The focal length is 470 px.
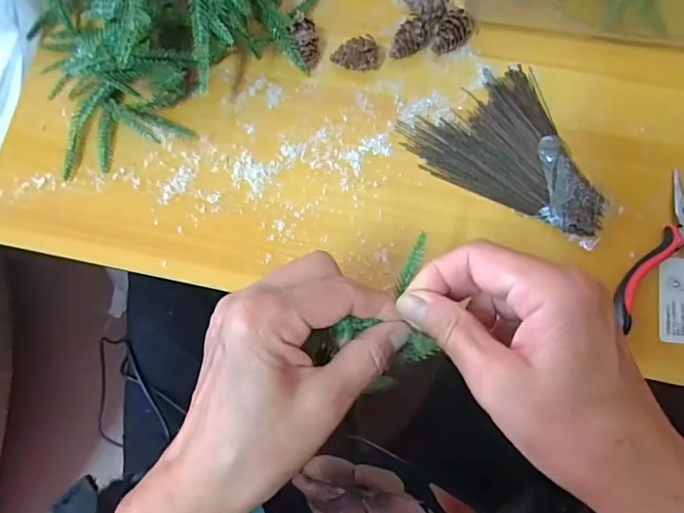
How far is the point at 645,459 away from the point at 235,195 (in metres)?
0.29

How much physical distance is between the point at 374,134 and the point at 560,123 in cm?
13.8

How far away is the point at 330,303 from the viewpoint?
0.692 ft

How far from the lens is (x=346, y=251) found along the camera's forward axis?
1.136ft

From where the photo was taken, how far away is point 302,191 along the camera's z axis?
0.36 meters

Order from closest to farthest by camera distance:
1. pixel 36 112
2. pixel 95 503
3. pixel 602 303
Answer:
pixel 602 303 → pixel 95 503 → pixel 36 112

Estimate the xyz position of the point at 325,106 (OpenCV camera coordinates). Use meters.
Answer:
(-0.012, -0.116, 0.367)

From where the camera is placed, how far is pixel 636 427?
0.17 metres

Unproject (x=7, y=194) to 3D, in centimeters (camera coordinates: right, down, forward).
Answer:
(-25.9, -4.8, 37.3)

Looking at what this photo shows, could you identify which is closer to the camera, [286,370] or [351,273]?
[286,370]

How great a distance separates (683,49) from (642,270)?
0.18 meters

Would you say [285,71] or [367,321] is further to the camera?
[285,71]

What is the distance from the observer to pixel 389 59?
37.2 cm

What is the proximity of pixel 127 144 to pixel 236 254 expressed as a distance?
12.3 cm

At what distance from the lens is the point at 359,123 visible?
1.189 ft

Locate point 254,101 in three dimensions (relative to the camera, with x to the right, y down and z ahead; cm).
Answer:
(-6.8, -12.1, 37.1)

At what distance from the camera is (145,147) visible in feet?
1.21

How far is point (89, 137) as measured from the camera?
0.37m

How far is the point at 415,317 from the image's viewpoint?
217 mm

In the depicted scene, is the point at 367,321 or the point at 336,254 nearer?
the point at 367,321

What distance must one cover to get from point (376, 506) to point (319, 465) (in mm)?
56

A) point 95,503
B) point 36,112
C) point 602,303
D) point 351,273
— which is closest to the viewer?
point 602,303

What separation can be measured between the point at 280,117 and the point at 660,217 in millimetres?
286
